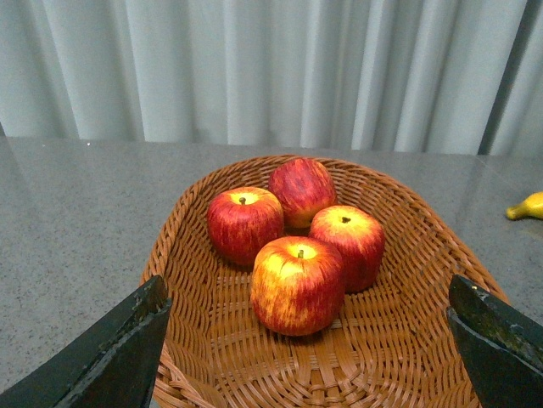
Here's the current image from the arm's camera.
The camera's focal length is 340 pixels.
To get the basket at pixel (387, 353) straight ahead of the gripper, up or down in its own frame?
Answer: down
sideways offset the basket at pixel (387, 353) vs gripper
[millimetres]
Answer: right 75 millimetres
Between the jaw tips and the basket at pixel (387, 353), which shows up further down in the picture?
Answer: the basket at pixel (387, 353)
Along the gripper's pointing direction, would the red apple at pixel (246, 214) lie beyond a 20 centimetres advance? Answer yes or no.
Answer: no
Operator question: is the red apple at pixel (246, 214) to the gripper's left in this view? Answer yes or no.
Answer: yes
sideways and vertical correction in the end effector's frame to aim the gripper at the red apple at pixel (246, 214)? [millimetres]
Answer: left 30 millimetres, down 81 millimetres
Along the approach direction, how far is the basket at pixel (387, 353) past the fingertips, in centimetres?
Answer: 8.1 centimetres
